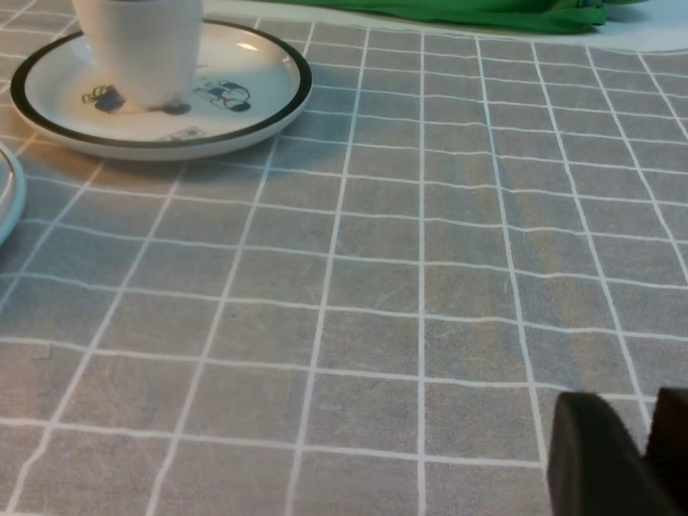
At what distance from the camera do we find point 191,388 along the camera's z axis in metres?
0.281

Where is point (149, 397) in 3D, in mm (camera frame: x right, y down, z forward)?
(-81, 58, 277)

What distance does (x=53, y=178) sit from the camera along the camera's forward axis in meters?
0.390

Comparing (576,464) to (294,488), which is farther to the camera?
(294,488)

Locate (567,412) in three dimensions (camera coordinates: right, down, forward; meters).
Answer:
(0.035, 0.024, 0.099)

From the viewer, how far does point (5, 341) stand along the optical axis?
29.7 centimetres

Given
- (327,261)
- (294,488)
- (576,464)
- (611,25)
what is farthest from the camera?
(611,25)

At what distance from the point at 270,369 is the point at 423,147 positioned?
0.210 m

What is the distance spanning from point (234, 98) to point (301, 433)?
27.5 cm

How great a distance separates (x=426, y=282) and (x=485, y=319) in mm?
38

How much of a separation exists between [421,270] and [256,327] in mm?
92

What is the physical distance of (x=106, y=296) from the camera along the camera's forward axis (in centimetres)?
32.1

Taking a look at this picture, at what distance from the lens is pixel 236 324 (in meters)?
0.310

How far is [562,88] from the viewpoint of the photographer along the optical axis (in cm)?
51.1

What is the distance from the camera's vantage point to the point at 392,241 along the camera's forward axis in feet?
1.179

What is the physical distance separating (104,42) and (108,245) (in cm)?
13.7

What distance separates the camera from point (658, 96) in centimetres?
50.8

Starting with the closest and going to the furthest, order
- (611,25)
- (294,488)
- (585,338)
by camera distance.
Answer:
(294,488) → (585,338) → (611,25)

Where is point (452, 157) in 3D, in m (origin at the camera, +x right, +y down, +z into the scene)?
(0.072, -0.067, 0.430)

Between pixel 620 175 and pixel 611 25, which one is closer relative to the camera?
pixel 620 175

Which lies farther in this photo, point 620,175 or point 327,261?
point 620,175

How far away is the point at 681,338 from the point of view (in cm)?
31.1

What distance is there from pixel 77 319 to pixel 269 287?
0.288 ft
